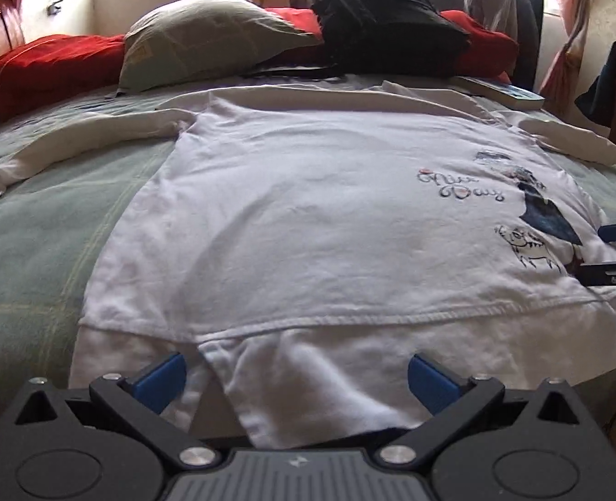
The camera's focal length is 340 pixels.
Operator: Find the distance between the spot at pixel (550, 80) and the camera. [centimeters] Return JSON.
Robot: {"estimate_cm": 157.7}
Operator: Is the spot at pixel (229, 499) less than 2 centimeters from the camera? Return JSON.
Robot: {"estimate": false}
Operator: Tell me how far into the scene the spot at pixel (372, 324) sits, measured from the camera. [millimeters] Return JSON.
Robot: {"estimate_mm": 161}
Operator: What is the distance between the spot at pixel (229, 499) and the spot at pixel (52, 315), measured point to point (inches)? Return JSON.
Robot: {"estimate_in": 6.5}
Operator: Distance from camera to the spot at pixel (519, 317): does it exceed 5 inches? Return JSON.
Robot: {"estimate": true}
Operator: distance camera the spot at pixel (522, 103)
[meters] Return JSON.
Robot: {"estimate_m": 0.653}
